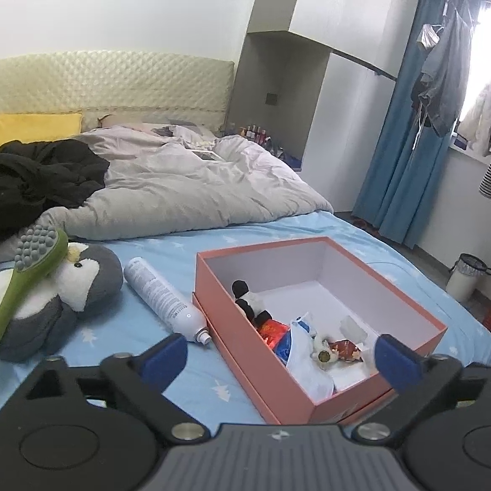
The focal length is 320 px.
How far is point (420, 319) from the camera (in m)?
0.526
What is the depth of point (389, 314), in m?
0.585
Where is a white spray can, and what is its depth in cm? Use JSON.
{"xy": [164, 299], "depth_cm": 51.8}
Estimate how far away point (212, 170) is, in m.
1.091
